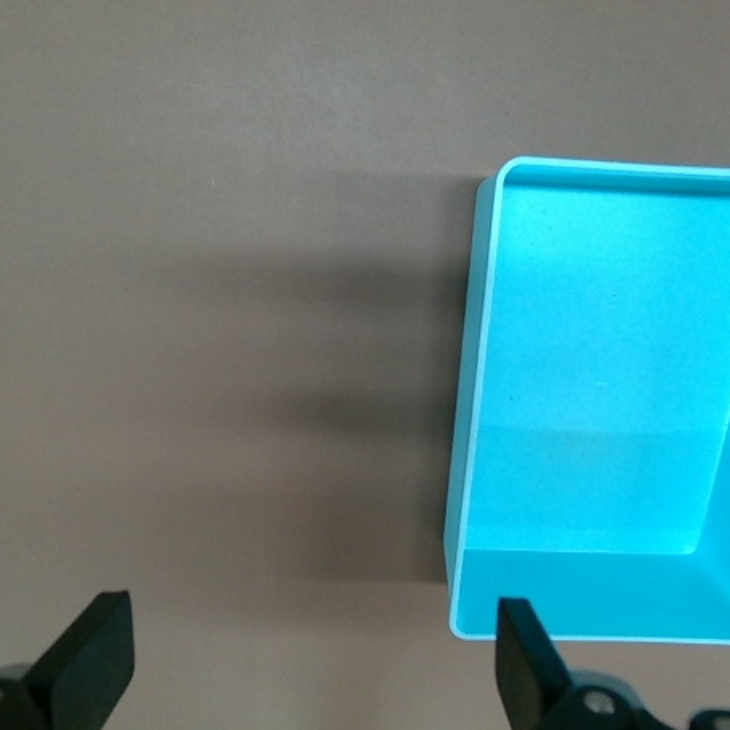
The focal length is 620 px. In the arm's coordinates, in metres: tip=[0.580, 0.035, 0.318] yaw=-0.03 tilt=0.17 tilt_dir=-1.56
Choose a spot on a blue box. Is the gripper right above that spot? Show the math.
Blue box: pixel (668, 320)
Going straight down, the gripper lands at: (338, 347)
Gap right in the picture ≈ 0.253 m
Gap up in the picture ≈ 0.018 m
Picture right, in the arm's axes = (cos(yaw), sin(yaw)) = (cos(-0.03), sin(-0.03)) = (1.000, -0.030)
Picture up, in the arm's axes = (-sin(yaw), cos(yaw)) = (0.030, 1.000)
Move = gap right * picture right + gap up * picture up = 0.253 * (1.000, -0.030) + 0.018 * (0.030, 1.000) = (0.254, 0.010) m
Target = tip + move = (0.580, 0.035) + (0.254, 0.010) = (0.834, 0.045) m
Length of the move = sqrt(0.254^2 + 0.010^2) = 0.254 m
Lined up (within 0.02 m)? 0.254 >= 0.02, so no
